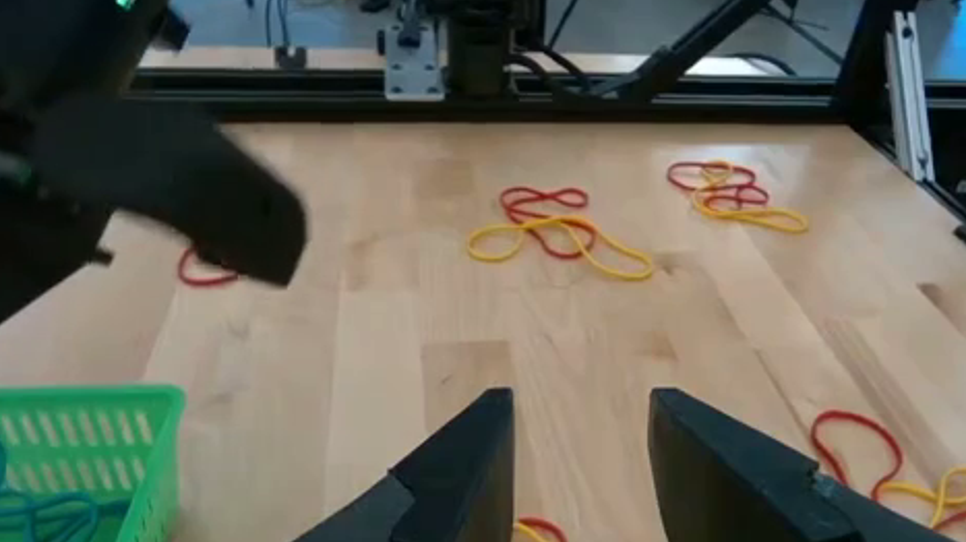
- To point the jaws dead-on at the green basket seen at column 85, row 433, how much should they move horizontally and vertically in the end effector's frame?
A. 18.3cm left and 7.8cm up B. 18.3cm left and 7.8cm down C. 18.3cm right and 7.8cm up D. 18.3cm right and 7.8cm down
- B
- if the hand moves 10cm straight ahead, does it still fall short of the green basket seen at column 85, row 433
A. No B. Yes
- B
